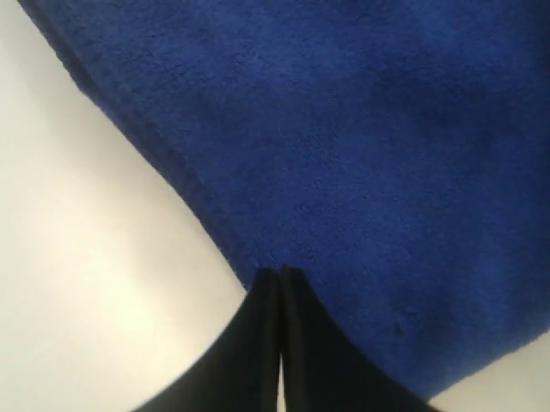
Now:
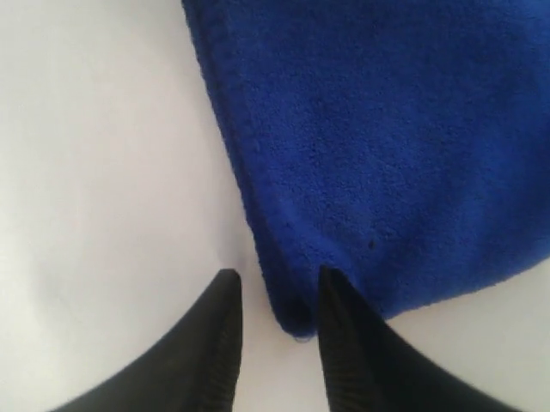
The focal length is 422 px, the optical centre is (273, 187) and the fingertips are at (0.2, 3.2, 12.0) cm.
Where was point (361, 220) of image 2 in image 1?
[377, 305]
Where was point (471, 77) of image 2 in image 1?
[444, 141]
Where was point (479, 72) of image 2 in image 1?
[451, 134]
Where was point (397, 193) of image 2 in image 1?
[407, 269]
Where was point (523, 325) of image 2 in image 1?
out of view
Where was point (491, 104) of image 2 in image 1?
[476, 158]
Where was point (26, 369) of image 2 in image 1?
out of view
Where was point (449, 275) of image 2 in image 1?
[487, 343]
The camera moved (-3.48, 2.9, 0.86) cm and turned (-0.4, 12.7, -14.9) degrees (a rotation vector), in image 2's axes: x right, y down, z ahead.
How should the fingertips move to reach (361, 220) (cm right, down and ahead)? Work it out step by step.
In image 1: (377, 305)
Lens distortion: small
Corrected for the turn = (377, 305) rotated by (0.4, -12.7, 14.9) degrees = (250, 310)
Disparity in x = 250 - 361 = -111 px
Pixels from centre = 250 - 273 = -23 px
Depth = (focal length * move right - pixels from centre * move ahead) / disparity = (422 * (-3.48) - (-23) * 0.86) / (-111) = (-1468.56 - (-19.78)) / (-111) = -1448.78 / (-111) = 13.1 cm
Right of the camera = (x - centre x) * depth / focal length = (361 - 273) * 13.1 / 422 = 2.7 cm
Down from the camera = (y - centre y) * depth / focal length = (220 - 187) * 13.1 / 422 = 1.0 cm
From the fingertips = (right, down, depth) - fingertips = (2.7, 1.0, 13.1) - (0.2, 3.2, 12.0) = (2.5, -2.2, 1.1) cm
Between the fingers? no
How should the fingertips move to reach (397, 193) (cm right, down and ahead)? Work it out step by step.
In image 1: (407, 269)
Lens distortion: small
Corrected for the turn = (407, 269) rotated by (0.4, -12.7, 14.9) degrees = (286, 282)
Disparity in x = 286 - 397 = -111 px
Pixels from centre = 286 - 273 = 13 px
Depth = (focal length * move right - pixels from centre * move ahead) / disparity = (422 * (-3.48) - 13 * 0.86) / (-111) = (-1468.56 - 11.18) / (-111) = -1479.74 / (-111) = 13.3 cm
Right of the camera = (x - centre x) * depth / focal length = (397 - 273) * 13.3 / 422 = 3.9 cm
Down from the camera = (y - centre y) * depth / focal length = (193 - 187) * 13.3 / 422 = 0.2 cm
From the fingertips = (right, down, depth) - fingertips = (3.9, 0.2, 13.3) - (0.2, 3.2, 12.0) = (3.7, -3.0, 1.3) cm
Between the fingers? no
